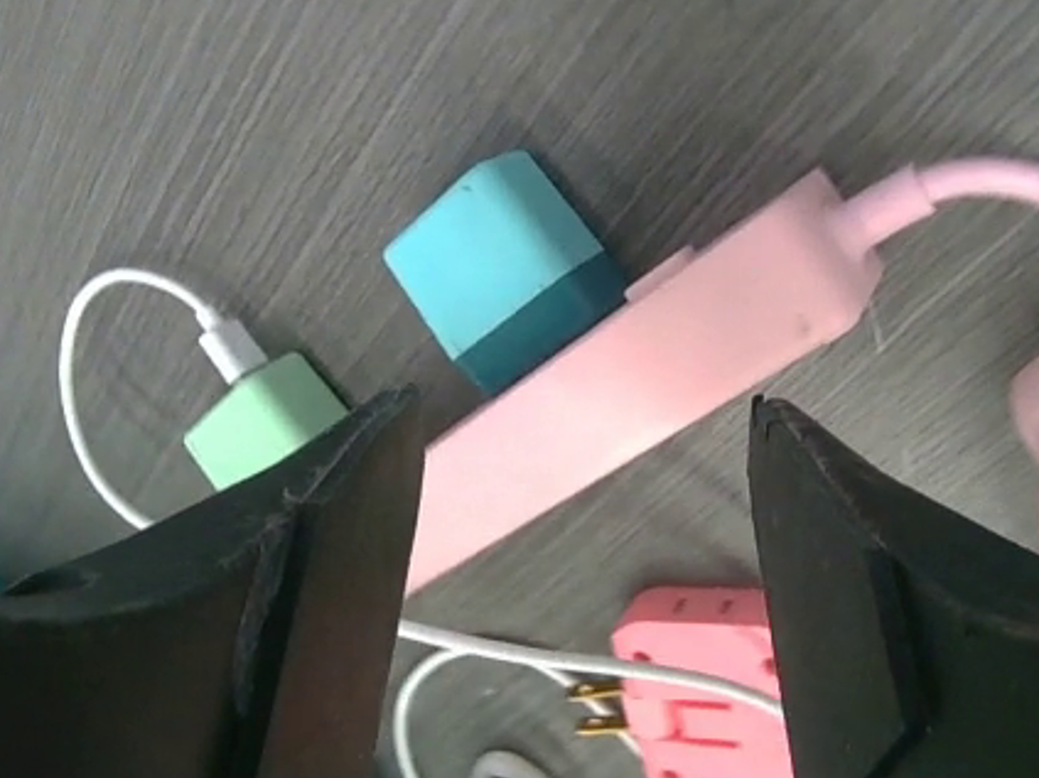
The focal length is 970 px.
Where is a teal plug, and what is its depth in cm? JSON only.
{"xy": [504, 271], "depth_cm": 21.7}
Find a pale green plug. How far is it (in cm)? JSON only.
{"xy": [266, 418], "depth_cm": 26.2}
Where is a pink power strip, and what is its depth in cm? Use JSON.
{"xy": [644, 369], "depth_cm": 19.2}
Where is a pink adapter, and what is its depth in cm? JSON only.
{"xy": [713, 774], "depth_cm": 25.9}
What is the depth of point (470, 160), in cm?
24.1
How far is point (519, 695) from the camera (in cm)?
29.7
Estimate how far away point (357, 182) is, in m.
0.255
